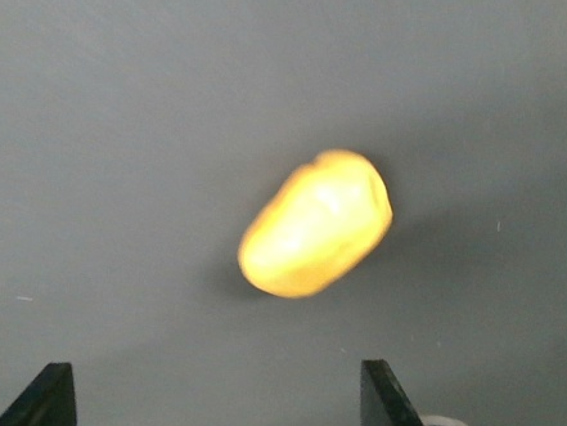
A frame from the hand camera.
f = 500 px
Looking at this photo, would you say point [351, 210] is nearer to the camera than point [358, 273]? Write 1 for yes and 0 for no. 1
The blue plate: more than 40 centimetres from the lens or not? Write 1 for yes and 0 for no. I can't see the blue plate here.
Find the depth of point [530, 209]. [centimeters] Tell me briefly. Along the camera's viewing axis, point [530, 209] is 32.1 centimetres out.
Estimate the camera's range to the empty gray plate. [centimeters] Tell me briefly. The camera can't see the empty gray plate from here.
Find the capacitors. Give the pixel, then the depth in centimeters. I don't see any capacitors in this image.
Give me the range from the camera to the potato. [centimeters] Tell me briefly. The potato is at a depth of 26.7 centimetres.
